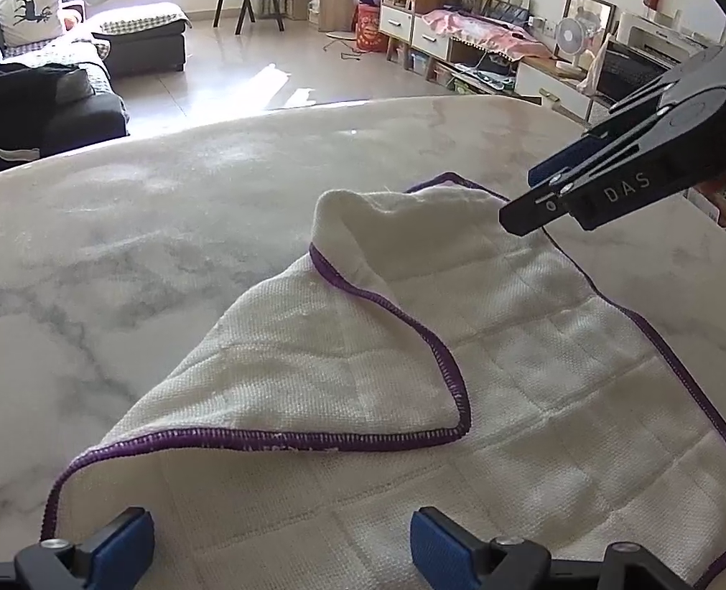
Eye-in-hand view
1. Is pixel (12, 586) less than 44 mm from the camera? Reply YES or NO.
NO
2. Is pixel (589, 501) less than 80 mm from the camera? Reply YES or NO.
NO
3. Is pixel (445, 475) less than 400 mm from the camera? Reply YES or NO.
YES
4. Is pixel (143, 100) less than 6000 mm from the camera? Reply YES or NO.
YES
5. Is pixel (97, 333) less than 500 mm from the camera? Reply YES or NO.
YES
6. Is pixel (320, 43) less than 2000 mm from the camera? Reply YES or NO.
NO
